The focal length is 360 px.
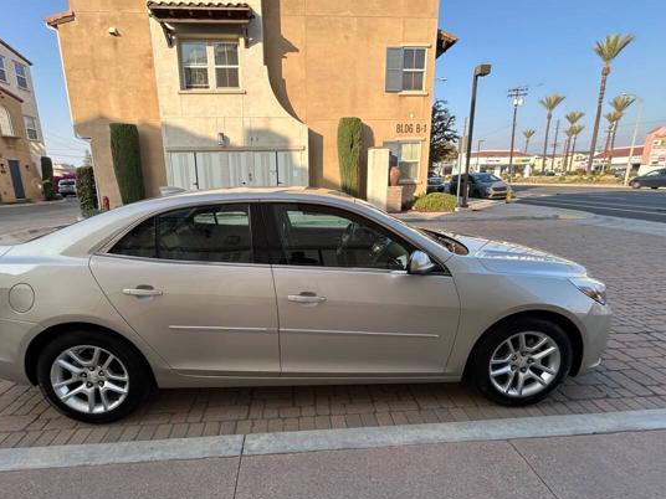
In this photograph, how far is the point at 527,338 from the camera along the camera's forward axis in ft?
8.99

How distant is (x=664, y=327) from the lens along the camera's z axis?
4.26m

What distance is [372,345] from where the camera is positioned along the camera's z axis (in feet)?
8.24

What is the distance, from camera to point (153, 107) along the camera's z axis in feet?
41.6

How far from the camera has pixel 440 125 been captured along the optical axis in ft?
92.7

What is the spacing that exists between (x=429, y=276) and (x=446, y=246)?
49 centimetres

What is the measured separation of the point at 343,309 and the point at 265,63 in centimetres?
1305

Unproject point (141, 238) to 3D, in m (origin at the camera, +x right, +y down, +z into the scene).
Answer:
(-1.30, -0.07, 2.37)

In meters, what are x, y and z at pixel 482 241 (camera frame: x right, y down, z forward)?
(1.31, -0.07, 3.30)

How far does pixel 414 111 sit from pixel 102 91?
37.2 ft

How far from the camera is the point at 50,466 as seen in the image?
6.76 ft

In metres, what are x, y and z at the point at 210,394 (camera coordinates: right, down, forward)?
(-1.00, 1.18, 2.86)

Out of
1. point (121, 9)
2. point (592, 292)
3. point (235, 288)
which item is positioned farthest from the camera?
point (121, 9)

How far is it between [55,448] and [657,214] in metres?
19.4

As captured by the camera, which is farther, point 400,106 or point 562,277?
point 400,106

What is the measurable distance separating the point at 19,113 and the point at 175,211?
30436 millimetres

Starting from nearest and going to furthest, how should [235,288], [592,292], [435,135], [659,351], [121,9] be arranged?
[235,288] → [592,292] → [659,351] → [121,9] → [435,135]

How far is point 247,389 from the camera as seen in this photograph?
2.92 m

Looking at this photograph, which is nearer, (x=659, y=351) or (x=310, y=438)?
(x=310, y=438)

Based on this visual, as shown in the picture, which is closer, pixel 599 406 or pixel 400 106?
pixel 599 406

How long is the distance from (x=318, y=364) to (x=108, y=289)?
1479 millimetres

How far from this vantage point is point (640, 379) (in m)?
3.21

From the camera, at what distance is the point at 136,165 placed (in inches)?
487
